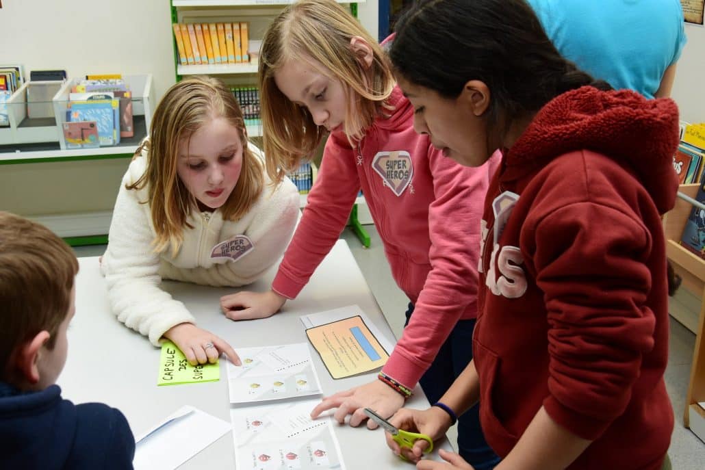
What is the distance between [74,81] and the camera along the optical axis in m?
3.28

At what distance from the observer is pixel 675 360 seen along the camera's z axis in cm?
250

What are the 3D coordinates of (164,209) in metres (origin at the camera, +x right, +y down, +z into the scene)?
(-0.41, -0.06, 1.42)

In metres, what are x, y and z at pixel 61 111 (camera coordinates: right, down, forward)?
(-1.29, -0.55, 2.91)

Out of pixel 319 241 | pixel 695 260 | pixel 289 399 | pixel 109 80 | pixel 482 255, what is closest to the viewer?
pixel 482 255

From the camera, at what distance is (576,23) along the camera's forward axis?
1.42 meters

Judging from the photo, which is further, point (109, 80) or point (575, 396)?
point (109, 80)

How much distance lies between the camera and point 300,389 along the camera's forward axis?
118 centimetres

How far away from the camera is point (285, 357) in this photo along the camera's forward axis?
50.4 inches

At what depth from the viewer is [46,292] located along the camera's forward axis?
2.33 ft

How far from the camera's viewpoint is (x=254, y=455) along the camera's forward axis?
1.02 meters

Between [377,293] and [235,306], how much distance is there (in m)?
1.57

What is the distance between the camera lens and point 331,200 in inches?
59.9

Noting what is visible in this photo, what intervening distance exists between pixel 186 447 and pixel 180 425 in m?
0.06

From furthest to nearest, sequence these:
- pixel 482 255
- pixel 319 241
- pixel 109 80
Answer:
pixel 109 80, pixel 319 241, pixel 482 255

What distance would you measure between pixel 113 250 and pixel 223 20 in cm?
221

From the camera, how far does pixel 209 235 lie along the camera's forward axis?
1.50 m

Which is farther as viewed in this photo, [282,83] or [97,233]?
[97,233]

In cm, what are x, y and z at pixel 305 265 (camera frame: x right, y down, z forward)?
(-11, 7, 150)

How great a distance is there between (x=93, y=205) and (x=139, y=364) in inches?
103

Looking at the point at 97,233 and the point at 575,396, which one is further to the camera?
the point at 97,233

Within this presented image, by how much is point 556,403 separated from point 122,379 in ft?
2.63

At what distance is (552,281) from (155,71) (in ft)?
10.3
